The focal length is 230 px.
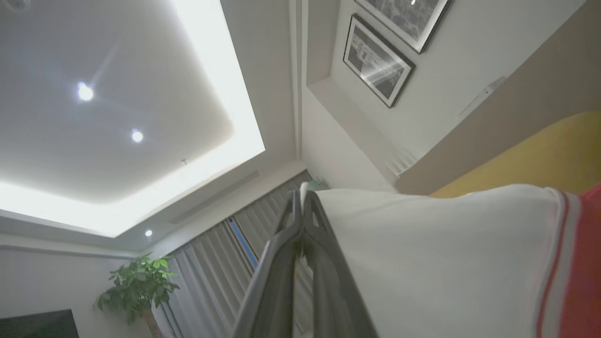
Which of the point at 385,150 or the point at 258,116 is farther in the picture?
the point at 258,116

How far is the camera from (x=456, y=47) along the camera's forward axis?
1.15 m

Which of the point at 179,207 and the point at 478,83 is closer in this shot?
the point at 478,83

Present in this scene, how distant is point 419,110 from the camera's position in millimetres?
1575

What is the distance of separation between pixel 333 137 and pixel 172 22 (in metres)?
1.60

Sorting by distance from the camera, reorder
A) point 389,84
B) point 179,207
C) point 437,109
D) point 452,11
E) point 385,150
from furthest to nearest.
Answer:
point 179,207 → point 385,150 → point 389,84 → point 437,109 → point 452,11

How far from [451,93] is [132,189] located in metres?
3.09

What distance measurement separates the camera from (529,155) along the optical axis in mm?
645

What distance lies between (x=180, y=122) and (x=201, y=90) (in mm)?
401

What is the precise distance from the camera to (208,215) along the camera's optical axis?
3.61 m

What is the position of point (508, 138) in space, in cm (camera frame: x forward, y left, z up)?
(89.7, -84.0, 16.3)

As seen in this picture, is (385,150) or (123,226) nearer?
(385,150)

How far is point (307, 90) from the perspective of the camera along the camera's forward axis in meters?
2.30

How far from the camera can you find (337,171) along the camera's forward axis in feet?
8.99

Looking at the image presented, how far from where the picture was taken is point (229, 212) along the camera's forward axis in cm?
362.8

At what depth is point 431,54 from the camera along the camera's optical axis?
1.29 metres

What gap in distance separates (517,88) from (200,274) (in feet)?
12.49

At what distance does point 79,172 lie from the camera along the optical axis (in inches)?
77.86

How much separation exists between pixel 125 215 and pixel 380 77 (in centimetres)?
318.5

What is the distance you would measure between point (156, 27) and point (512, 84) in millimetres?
1970

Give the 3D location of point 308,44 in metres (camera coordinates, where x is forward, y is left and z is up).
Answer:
(1.889, -0.065, 1.120)

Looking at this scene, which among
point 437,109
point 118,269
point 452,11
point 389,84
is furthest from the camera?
point 118,269

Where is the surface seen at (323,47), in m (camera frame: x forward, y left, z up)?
(2.006, -0.201, 1.160)
